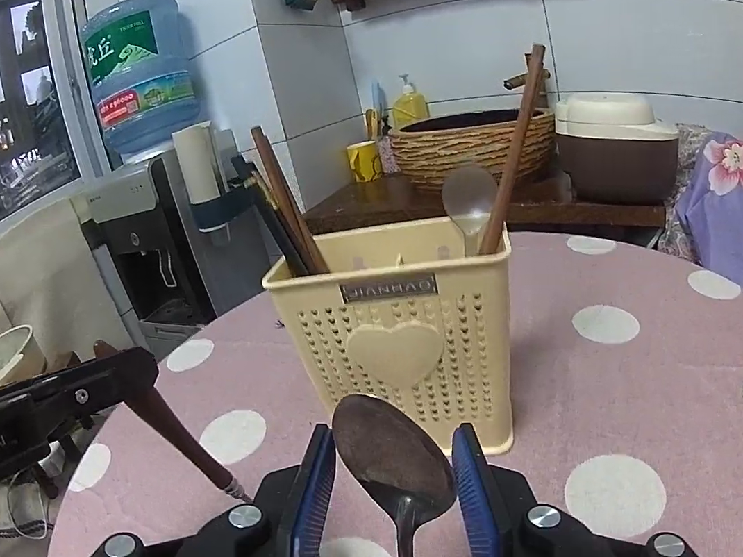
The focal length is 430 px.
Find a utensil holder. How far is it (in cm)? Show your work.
Pixel: (406, 322)
Opposite edges: (291, 338), (509, 335)
Apparent size = sqrt((509 - 291)^2 + (338 - 335)^2) = 218 px
Real size ≈ 13.0 cm
Distance = focal length * real size / apparent size = 430 * 13.0 / 218 = 25.6 cm
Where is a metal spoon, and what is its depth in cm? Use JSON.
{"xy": [468, 187], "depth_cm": 25.0}
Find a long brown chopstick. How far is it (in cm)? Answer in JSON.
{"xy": [275, 175], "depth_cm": 26.8}
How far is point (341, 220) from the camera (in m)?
0.904
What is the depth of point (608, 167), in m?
0.613
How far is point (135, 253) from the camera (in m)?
0.942
